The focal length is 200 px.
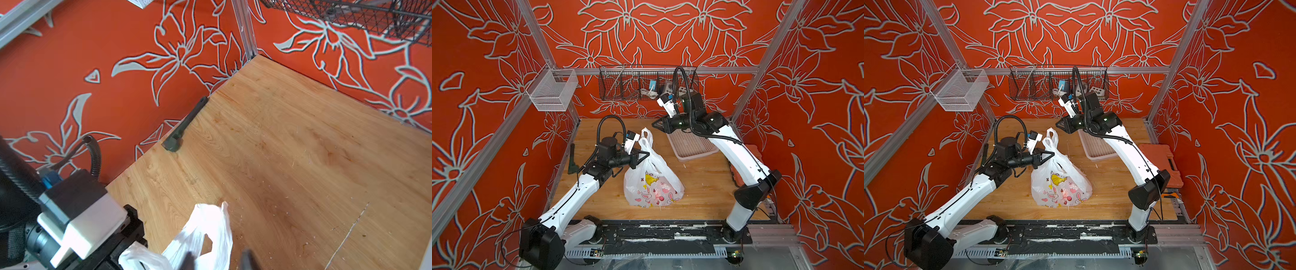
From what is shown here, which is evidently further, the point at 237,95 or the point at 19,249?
the point at 237,95

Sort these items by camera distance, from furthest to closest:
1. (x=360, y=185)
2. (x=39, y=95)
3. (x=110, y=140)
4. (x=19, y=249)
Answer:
(x=110, y=140) → (x=39, y=95) → (x=360, y=185) → (x=19, y=249)

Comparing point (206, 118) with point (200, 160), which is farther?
point (206, 118)

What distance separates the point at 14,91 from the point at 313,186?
731mm

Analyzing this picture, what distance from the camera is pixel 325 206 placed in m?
0.408

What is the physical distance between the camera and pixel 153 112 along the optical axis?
0.713 m

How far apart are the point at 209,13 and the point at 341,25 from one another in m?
0.386

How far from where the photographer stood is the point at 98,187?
14.1 centimetres

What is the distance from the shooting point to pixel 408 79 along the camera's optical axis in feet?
1.333

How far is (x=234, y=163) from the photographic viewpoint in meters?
0.549

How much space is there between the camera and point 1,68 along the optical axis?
0.461 m

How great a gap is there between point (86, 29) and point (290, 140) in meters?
0.575

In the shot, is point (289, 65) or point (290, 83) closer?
point (290, 83)

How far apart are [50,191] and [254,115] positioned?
544 millimetres

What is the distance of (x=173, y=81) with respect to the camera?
70.2 centimetres

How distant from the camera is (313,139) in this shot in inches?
19.68

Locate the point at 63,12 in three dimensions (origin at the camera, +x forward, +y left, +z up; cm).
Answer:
(47.5, 34.6, 25.8)

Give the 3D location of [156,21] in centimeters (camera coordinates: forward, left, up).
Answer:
(59.1, 16.8, 29.7)

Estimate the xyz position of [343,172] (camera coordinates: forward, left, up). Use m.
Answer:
(0.432, -0.282, -0.078)

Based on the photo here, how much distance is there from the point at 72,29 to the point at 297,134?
1.991 feet

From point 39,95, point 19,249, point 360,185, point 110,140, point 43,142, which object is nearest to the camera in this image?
point 19,249

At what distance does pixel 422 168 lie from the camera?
1.251ft

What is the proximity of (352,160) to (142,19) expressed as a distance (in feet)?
2.057
